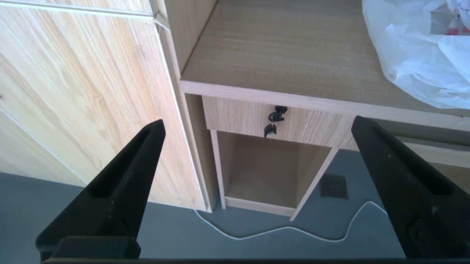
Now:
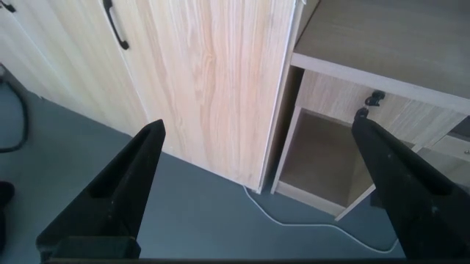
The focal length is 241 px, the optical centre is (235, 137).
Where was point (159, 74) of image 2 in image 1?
[51, 119]
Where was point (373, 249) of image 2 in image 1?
[329, 240]
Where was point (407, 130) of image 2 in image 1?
[320, 136]
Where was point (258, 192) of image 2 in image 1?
[209, 211]
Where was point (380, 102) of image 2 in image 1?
[283, 116]
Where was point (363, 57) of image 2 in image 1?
[256, 73]
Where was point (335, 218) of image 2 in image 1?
[290, 219]
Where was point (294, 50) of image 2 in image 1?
[181, 78]
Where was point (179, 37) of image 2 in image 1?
[52, 80]
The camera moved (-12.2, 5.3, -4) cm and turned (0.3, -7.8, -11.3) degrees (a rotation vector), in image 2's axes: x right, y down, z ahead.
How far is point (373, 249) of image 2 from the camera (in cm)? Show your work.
Match in image 1: (329, 240)
Lens distortion: small
With the camera's turn undone = (329, 240) rotated by (-0.3, 7.8, 11.3) degrees = (345, 269)
Parallax in x = 345 − 373 = -28 px
Pixels from centre = 345 − 235 = 110 px
Depth = (focal length × move right − pixels from centre × move ahead) ÷ parallax = (241 × (-12.2) − 110 × (-4)) ÷ (-28) = (-2940.2 − (-440)) ÷ (-28) = -2500.2 ÷ (-28) = 89.3 cm
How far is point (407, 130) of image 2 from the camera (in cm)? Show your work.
Match in image 1: (320, 136)
Lens distortion: small
With the camera's turn undone = (320, 136) rotated by (-0.3, 7.8, 11.3) degrees = (357, 158)
Parallax in x = 357 − 407 = -50 px
Pixels from centre = 357 − 235 = 122 px
Depth = (focal length × move right − pixels from centre × move ahead) ÷ parallax = (241 × (-12.2) − 122 × (-4)) ÷ (-50) = (-2940.2 − (-488)) ÷ (-50) = -2452.2 ÷ (-50) = 49.0 cm
